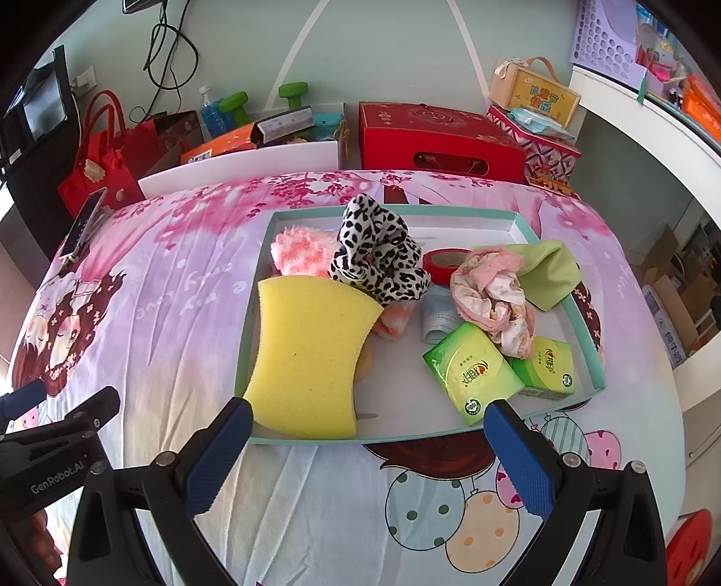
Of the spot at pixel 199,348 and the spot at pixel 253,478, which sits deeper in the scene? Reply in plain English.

The spot at pixel 199,348 lies farther out.

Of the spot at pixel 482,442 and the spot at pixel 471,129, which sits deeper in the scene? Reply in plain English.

The spot at pixel 471,129 lies farther out.

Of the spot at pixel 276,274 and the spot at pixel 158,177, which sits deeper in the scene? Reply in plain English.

The spot at pixel 158,177 lies farther out.

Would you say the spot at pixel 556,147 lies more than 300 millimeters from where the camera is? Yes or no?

Yes.

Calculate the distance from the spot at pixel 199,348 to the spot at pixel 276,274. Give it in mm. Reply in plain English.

Straight line: 100 millimeters.

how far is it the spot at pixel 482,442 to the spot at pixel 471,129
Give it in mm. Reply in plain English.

roughly 574 millimeters

